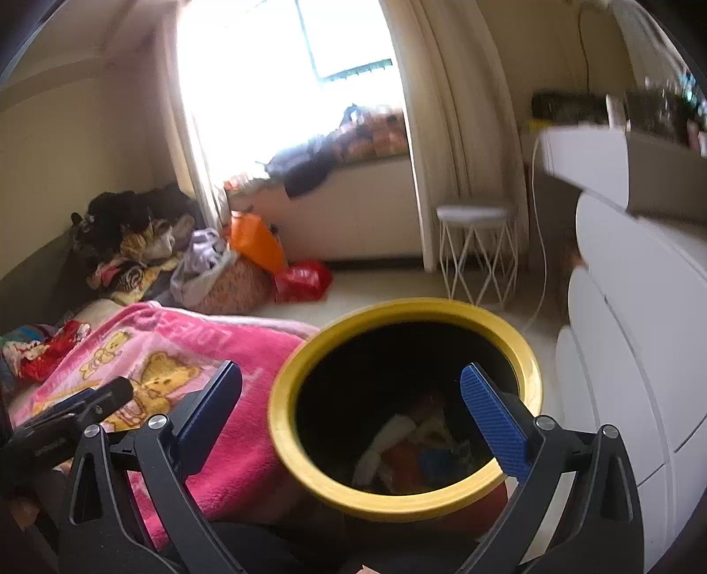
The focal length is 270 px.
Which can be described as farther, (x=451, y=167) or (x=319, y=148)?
(x=319, y=148)

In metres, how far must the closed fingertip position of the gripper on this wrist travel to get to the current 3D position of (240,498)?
0.206

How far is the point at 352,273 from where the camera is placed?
67.37 inches

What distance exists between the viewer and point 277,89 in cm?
185.3

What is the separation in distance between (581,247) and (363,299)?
1076 millimetres

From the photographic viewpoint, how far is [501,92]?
81.5 centimetres

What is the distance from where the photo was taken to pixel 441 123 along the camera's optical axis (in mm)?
983

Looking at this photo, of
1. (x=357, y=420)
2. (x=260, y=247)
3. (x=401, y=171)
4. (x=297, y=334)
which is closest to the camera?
(x=357, y=420)

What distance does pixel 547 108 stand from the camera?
714mm

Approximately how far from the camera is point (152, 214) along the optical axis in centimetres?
144.9

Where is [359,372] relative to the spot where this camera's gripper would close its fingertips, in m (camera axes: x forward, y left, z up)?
(0.222, -0.009, -0.073)

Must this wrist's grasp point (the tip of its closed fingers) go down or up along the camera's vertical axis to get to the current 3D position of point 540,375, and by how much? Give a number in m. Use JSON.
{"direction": "down", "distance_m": 0.040}

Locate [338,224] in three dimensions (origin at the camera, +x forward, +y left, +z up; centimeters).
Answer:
(157.7, 7.8, 39.2)

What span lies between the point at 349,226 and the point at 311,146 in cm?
52.8

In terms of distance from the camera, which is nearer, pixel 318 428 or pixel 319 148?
pixel 318 428

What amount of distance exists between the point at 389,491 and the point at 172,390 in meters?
0.350

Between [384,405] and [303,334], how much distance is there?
163 millimetres

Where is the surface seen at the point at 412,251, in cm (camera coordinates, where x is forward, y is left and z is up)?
(150.6, -34.4, 22.1)

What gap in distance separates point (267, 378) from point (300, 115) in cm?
229.6

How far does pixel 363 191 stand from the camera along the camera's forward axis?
1413 mm

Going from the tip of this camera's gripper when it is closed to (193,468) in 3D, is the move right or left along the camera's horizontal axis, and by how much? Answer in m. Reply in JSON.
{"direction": "left", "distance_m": 0.051}

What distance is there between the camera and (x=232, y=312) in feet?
4.855

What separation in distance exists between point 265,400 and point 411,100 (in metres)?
1.150

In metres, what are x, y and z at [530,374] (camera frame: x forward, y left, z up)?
(0.199, -0.163, -0.077)

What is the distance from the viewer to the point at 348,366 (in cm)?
34.2

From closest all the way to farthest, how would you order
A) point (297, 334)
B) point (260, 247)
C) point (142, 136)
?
point (297, 334) < point (260, 247) < point (142, 136)

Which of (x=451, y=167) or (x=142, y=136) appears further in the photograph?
(x=142, y=136)
